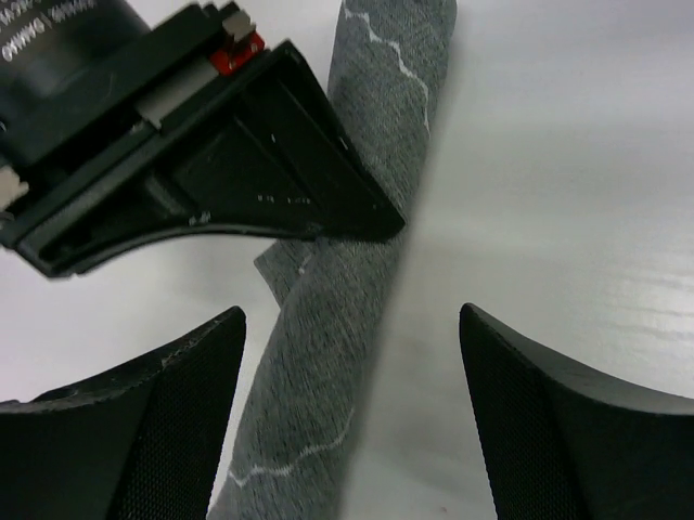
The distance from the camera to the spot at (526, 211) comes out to 170 mm.
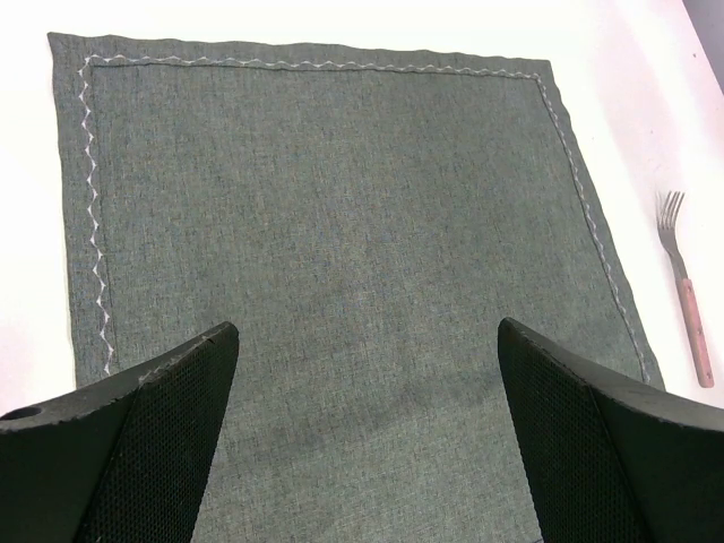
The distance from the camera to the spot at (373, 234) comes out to 379 mm.
